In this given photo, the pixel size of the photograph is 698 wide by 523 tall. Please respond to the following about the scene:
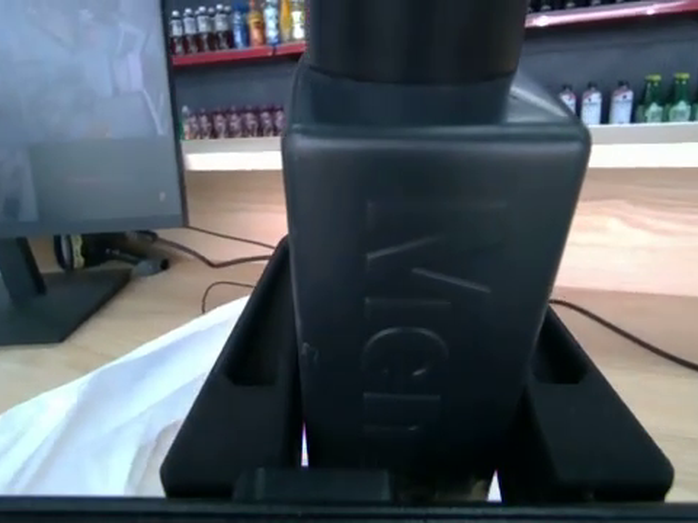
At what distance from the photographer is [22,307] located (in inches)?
23.28

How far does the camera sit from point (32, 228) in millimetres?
542

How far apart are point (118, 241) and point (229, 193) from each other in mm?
204

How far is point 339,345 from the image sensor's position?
0.231 ft

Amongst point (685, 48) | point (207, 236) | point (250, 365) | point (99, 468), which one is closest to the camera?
point (250, 365)

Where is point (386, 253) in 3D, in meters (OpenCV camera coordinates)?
(0.005, -0.001, 0.061)

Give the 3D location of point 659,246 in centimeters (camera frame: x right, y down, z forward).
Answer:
(32.1, -1.6, 48.6)

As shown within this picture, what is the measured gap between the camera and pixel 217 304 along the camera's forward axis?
57.5 cm

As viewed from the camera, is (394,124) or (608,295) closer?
(394,124)

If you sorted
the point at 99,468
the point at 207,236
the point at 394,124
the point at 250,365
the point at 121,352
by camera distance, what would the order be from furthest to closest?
1. the point at 207,236
2. the point at 121,352
3. the point at 99,468
4. the point at 250,365
5. the point at 394,124

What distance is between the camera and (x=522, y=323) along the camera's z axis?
67mm

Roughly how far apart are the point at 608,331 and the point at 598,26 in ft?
5.45

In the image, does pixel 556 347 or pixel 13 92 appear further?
pixel 13 92

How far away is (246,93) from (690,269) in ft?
6.49

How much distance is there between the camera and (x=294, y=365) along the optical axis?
0.09m

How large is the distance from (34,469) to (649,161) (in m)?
0.47

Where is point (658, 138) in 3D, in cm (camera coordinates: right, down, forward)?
(25.9, -10.3, 39.4)

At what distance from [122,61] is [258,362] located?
0.53 m

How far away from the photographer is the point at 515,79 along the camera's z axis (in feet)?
0.21

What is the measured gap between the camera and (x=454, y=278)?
63mm

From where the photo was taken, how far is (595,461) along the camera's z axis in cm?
6.7

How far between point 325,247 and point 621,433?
0.05 metres

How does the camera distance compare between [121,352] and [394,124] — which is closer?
[394,124]
